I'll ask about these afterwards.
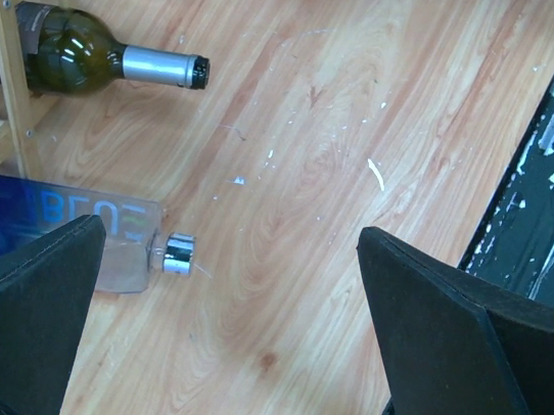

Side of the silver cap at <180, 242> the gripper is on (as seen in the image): right
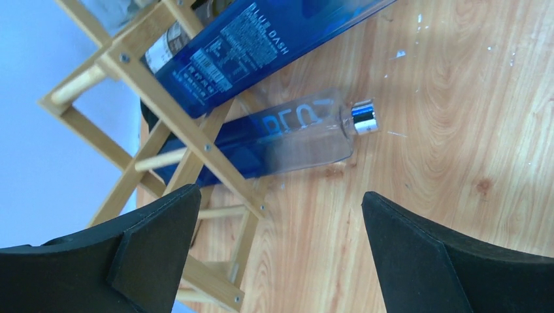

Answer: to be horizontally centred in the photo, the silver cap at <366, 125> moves left.
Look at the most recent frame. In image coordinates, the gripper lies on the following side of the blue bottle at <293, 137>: left.
